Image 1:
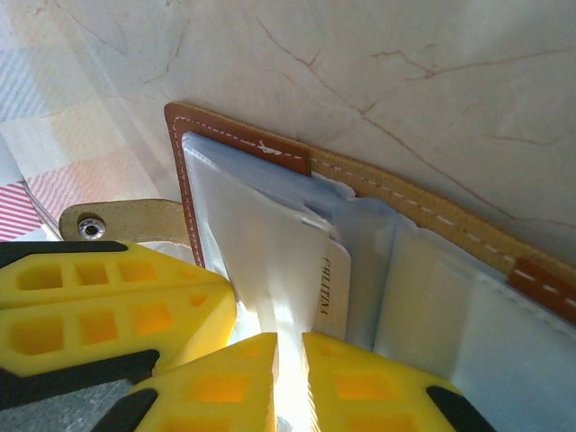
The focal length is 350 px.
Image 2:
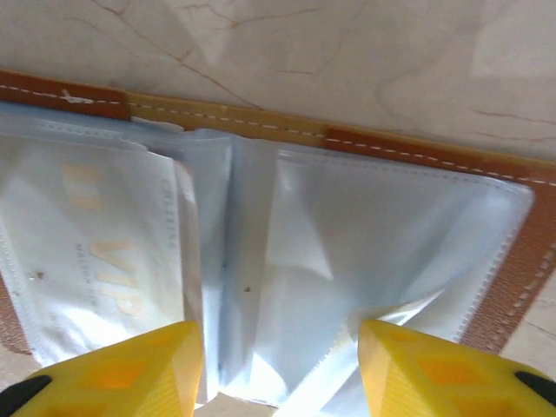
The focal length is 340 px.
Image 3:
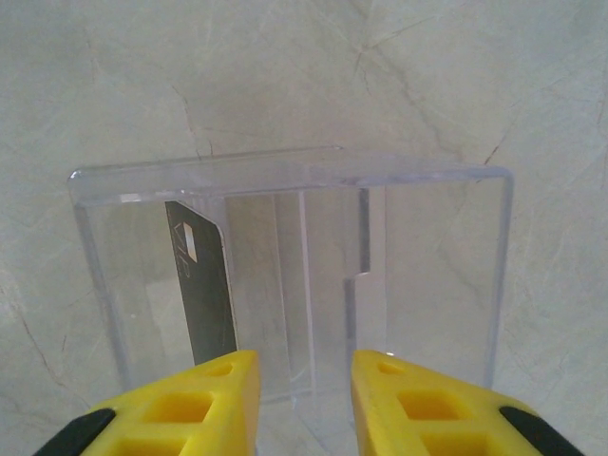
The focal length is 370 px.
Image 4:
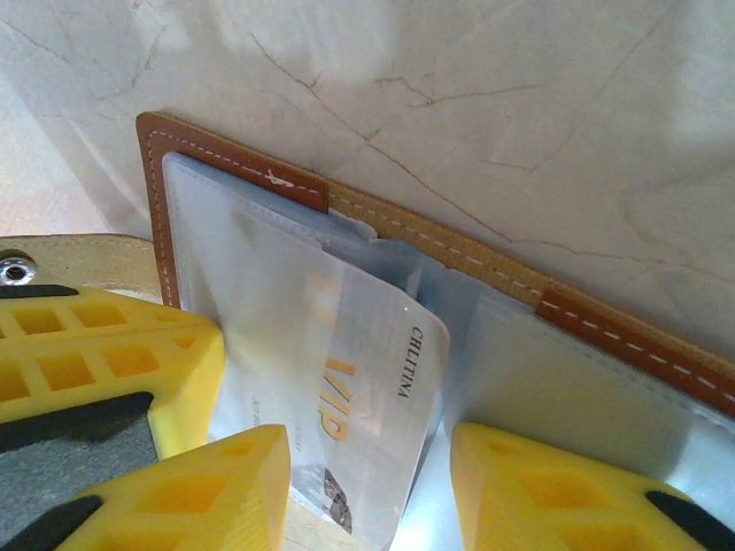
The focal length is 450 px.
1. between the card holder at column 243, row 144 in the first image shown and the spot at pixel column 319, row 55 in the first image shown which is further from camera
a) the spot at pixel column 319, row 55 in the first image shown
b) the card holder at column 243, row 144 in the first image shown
b
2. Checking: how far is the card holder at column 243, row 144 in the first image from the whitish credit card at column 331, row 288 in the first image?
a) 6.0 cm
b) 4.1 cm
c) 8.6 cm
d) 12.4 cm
b
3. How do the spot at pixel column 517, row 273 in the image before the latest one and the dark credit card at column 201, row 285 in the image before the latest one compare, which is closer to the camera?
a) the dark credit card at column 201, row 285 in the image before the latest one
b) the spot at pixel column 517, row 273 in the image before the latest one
a
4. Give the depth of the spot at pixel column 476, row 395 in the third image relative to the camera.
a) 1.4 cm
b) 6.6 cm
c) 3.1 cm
b
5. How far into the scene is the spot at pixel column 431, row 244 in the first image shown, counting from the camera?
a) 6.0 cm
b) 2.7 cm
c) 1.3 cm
a
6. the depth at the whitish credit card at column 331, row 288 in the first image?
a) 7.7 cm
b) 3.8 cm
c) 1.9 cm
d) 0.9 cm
a
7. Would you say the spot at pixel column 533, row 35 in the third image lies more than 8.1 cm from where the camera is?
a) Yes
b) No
a
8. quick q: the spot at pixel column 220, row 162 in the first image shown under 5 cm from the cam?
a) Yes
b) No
b
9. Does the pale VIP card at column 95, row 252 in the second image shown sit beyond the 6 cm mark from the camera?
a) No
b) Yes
b
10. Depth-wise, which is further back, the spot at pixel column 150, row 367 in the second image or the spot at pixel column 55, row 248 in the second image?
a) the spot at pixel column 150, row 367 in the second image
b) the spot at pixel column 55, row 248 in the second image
b
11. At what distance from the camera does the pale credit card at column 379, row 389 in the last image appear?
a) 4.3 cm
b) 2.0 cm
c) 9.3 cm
c
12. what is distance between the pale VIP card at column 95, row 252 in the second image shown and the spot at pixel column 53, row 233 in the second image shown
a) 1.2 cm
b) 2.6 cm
a
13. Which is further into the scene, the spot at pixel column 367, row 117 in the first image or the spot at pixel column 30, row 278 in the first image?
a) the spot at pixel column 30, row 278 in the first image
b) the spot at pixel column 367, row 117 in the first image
a
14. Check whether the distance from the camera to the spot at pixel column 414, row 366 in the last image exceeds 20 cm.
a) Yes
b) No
b
